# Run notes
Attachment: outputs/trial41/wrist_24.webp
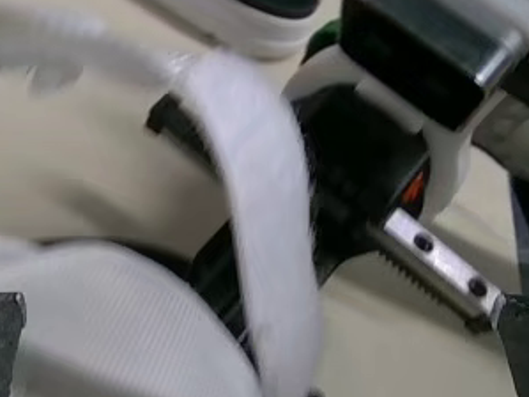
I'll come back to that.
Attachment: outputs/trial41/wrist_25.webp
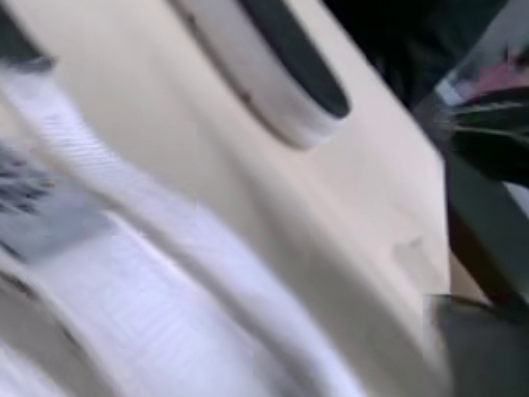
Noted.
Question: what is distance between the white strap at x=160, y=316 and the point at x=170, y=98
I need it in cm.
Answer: Approximately 21.9 centimetres

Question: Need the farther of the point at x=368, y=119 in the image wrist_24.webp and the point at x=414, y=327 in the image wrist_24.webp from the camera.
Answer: The point at x=414, y=327 in the image wrist_24.webp

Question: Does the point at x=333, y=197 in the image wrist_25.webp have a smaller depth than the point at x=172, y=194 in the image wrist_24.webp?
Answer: No

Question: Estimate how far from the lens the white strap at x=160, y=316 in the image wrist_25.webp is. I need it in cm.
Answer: Approximately 7.0 centimetres

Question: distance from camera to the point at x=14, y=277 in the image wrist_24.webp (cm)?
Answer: Approximately 14.3 centimetres

